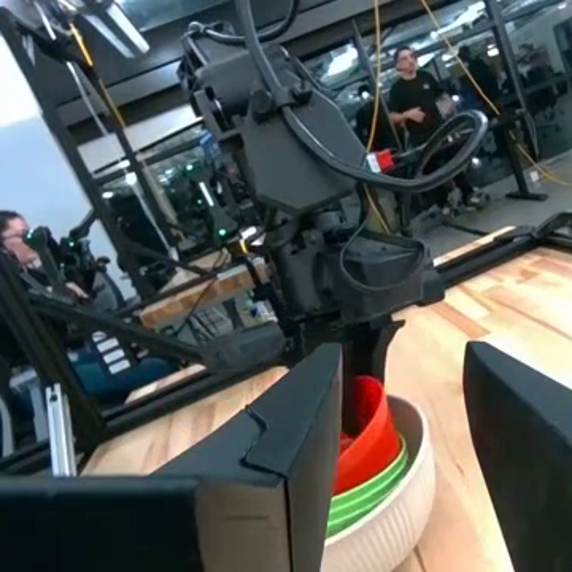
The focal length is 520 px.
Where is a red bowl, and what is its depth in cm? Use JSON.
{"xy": [367, 458], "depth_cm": 30.6}
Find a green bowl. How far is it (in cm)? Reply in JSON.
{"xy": [356, 501], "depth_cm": 30.0}
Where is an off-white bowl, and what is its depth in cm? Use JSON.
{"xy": [371, 547], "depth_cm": 29.1}
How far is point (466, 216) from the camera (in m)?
4.43
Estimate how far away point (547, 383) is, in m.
0.08
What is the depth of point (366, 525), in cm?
28.3
